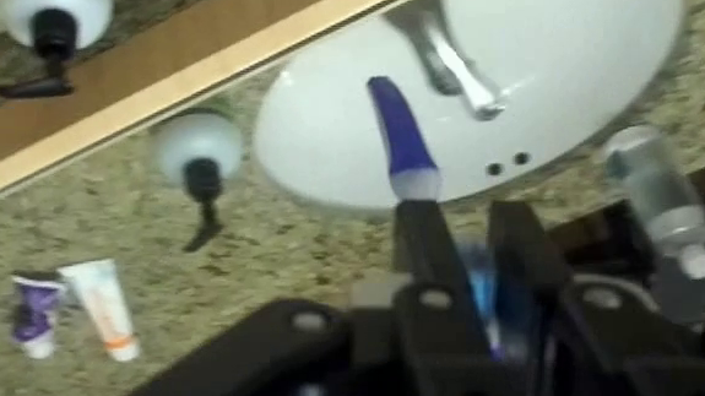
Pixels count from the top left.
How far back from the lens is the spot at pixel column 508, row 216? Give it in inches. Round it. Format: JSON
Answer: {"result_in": 6}
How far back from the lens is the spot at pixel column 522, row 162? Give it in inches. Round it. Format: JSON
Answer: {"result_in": 38}
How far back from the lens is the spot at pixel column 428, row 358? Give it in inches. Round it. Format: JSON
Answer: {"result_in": 4}
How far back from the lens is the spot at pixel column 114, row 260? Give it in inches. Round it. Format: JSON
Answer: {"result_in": 37}
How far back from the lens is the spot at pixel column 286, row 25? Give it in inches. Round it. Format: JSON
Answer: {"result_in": 21}
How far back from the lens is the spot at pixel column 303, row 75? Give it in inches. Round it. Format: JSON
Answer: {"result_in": 31}
